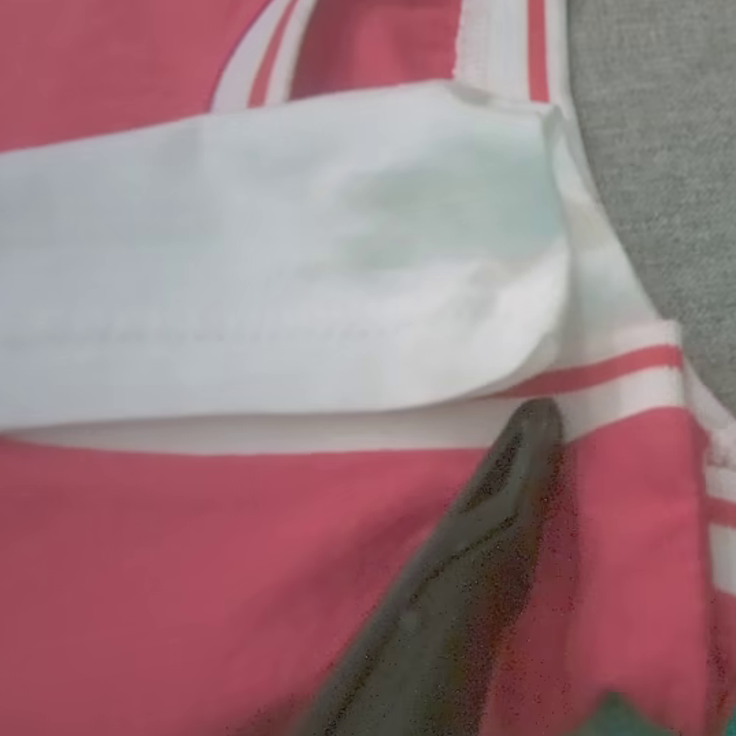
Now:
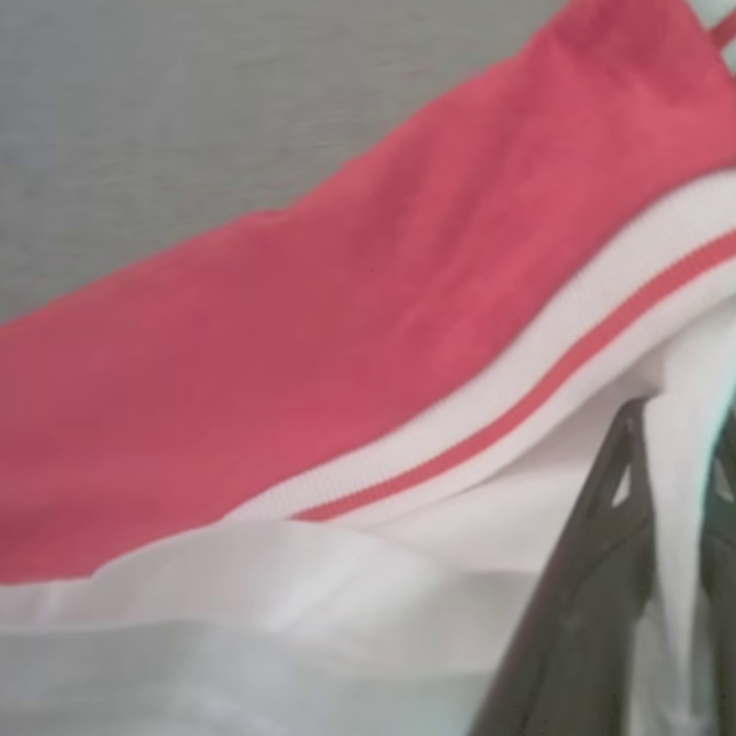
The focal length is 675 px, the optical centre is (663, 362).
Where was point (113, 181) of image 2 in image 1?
hidden
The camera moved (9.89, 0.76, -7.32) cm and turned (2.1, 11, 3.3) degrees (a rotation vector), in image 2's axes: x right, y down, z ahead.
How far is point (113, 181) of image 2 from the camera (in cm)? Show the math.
Match in image 1: hidden, so can't triangulate
Estimated depth ≈ 19.6 cm
